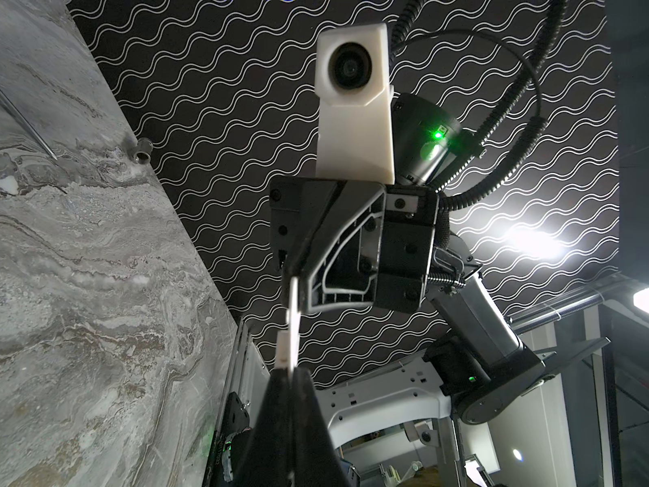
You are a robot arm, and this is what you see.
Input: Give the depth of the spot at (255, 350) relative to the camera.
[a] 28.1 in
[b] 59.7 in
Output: [a] 28.1 in
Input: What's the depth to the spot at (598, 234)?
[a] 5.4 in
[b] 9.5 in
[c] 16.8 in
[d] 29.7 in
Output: [d] 29.7 in
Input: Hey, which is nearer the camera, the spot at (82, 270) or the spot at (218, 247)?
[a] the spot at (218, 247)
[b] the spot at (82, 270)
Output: [b] the spot at (82, 270)
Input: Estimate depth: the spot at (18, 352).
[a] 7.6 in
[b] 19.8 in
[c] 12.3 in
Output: [a] 7.6 in
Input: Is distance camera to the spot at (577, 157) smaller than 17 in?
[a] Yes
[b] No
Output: [b] No
